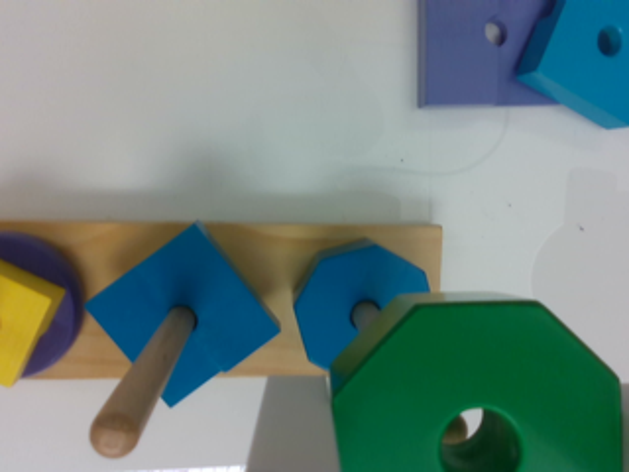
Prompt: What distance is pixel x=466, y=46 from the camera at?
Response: 32.3 centimeters

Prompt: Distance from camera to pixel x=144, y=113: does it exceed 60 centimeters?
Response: No

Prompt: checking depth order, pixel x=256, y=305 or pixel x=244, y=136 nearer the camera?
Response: Pixel x=256, y=305

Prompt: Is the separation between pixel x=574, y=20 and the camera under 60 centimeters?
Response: Yes

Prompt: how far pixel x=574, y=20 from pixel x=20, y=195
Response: 31.2 centimeters

